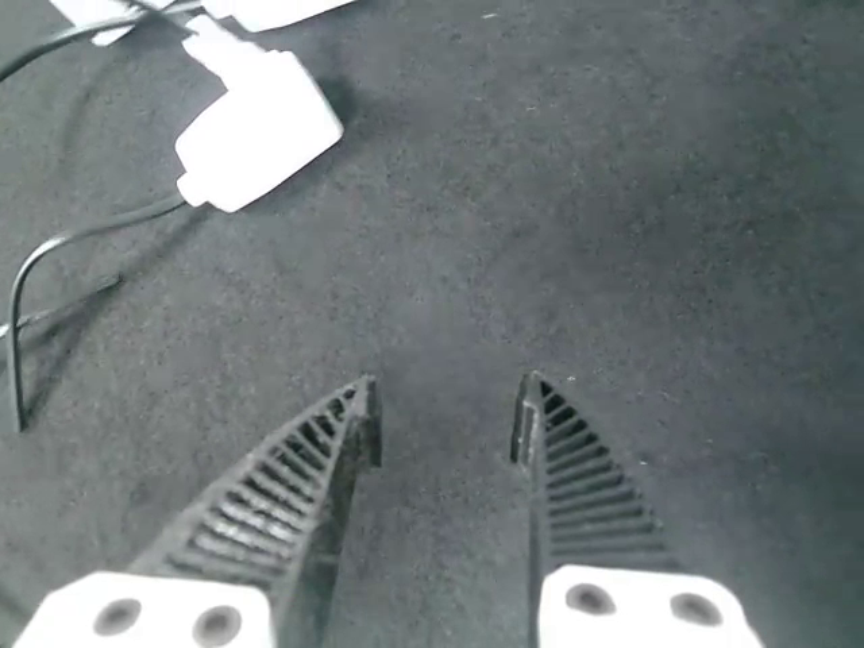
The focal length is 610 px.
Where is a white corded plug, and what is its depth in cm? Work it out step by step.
Pixel: (274, 122)
Endpoints: (201, 113), (340, 124)
Size in pixels = sqrt((340 - 201)^2 + (124 - 113)^2) = 139 px
Real size: about 4.7 cm
Distance from the camera = focal length * real size / size in pixels = 610 * 4.7 / 139 = 20.6 cm
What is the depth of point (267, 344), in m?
0.21
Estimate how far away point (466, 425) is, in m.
0.19
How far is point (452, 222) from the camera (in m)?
0.20
